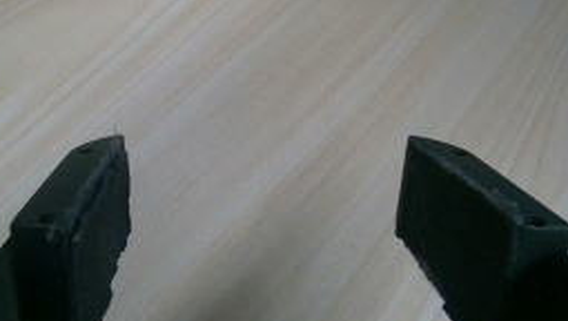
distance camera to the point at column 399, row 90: 19 centimetres.
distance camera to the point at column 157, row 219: 15 centimetres.
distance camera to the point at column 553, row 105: 20 centimetres.
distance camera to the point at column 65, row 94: 17 centimetres.
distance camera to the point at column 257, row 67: 19 centimetres.
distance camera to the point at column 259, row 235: 16 centimetres.
